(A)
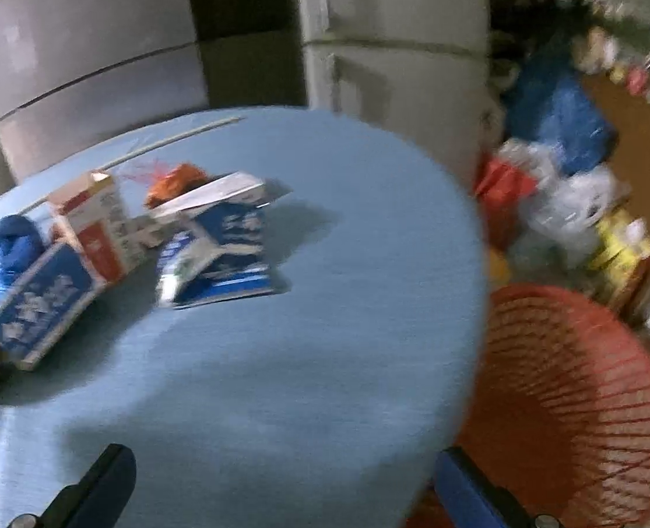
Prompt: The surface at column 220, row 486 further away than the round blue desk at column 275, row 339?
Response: No.

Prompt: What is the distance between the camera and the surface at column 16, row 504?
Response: 4.0 in.

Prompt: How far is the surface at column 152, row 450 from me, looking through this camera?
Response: 5.4 in.

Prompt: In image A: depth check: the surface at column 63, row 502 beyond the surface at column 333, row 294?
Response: No.

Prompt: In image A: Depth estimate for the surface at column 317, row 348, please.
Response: 7.4 in.

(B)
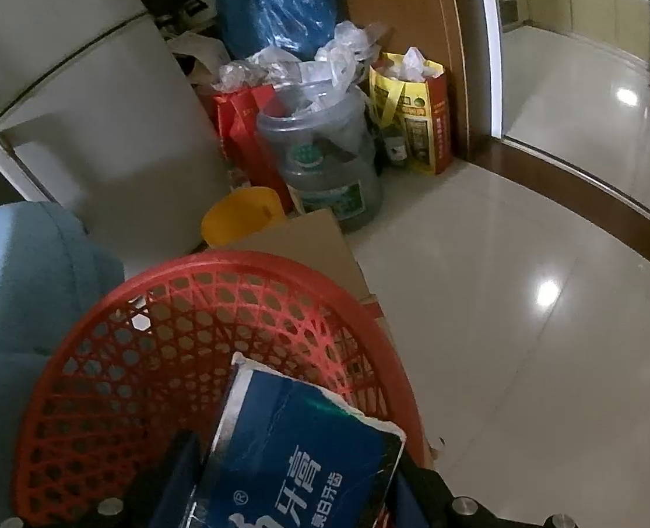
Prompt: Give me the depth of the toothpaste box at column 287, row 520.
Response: 3.2 in.

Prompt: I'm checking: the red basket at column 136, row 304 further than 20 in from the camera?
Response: No.

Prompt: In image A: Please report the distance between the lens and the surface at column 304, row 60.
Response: 31.0 in.

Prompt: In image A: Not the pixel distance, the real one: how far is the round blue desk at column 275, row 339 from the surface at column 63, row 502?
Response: 5.7 in.

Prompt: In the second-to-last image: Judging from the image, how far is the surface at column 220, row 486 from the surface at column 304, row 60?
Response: 35.3 in.

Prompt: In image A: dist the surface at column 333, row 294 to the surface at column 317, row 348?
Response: 1.7 in.

